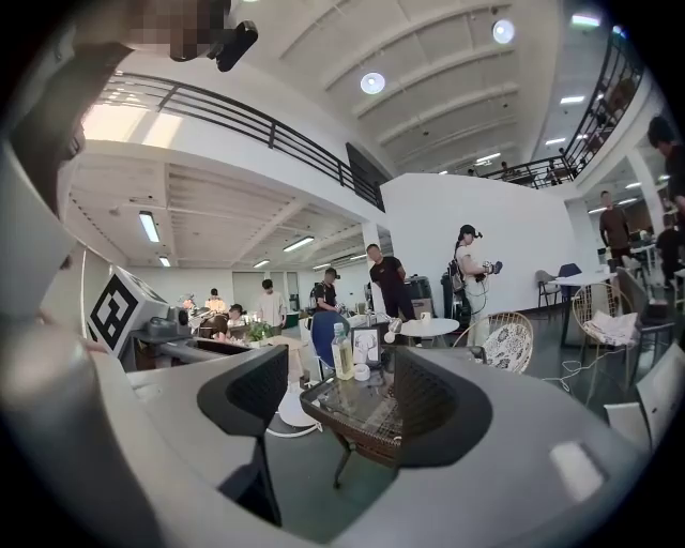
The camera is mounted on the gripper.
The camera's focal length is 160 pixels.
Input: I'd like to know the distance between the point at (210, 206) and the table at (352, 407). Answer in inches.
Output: 124.9 in
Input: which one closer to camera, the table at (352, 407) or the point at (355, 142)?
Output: The table at (352, 407)
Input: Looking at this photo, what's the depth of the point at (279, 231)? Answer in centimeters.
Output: 357.4 cm
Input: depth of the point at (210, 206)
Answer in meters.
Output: 2.160 m
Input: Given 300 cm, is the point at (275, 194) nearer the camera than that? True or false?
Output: True
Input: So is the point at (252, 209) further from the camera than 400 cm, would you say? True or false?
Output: False
